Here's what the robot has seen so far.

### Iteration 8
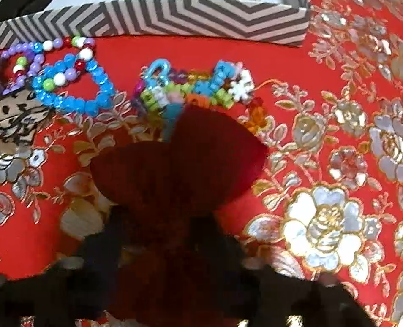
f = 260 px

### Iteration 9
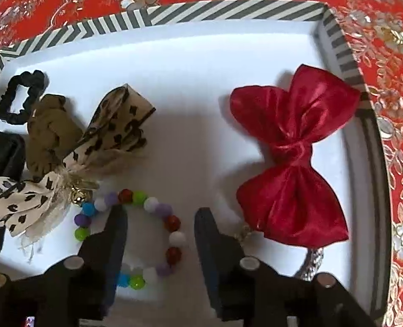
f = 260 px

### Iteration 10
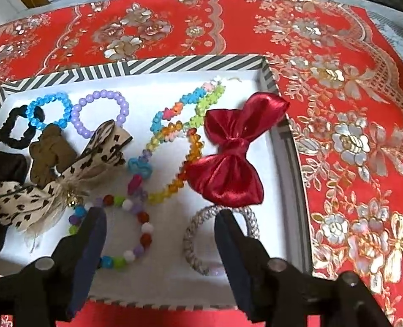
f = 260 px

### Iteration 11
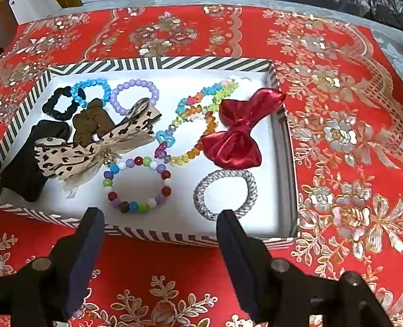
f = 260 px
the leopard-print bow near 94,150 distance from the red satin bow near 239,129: 155 millimetres
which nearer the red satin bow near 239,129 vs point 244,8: the red satin bow near 239,129
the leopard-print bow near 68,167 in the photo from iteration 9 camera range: 154 millimetres
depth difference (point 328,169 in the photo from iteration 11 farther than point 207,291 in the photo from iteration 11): 61 millimetres
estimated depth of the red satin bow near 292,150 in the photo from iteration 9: 135 millimetres
